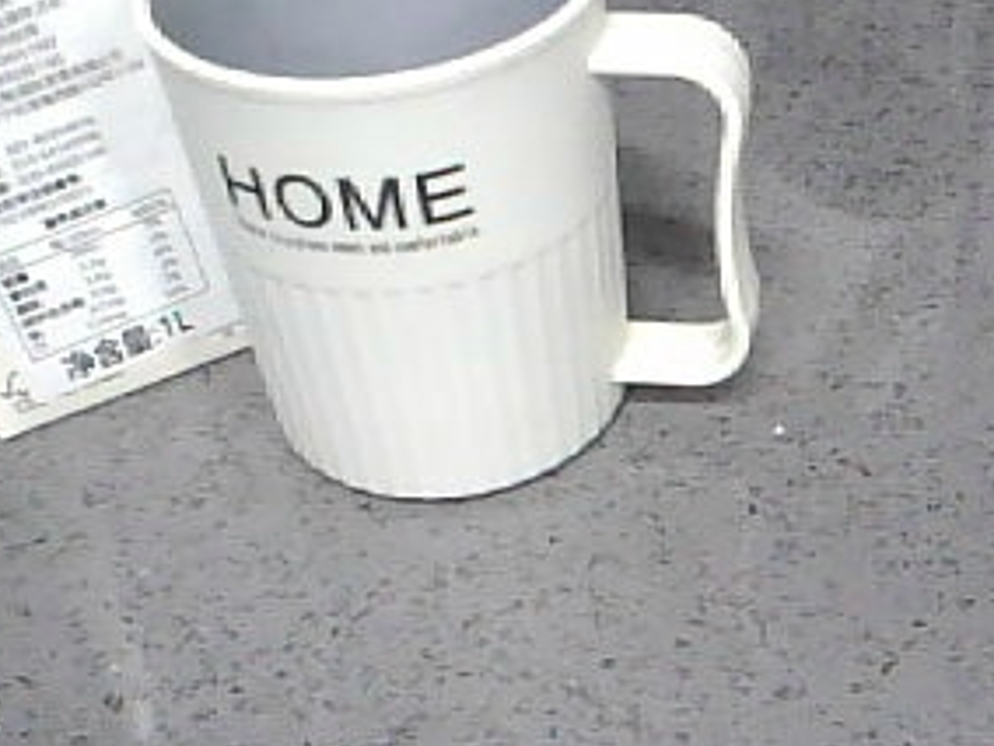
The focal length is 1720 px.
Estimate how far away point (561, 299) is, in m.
0.331
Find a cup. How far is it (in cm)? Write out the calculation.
Location: (407, 162)
Opposite edges: (225, 247), (747, 64)
Size in the image = √((747 − 225)² + (247 − 64)²) = 553 px
Real size ≈ 10.2 cm
Depth = focal length × real size ÷ size in the image = 1720 × 10.2 ÷ 553 = 31.7 cm
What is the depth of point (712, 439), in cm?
36.3
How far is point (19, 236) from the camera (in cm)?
34.9
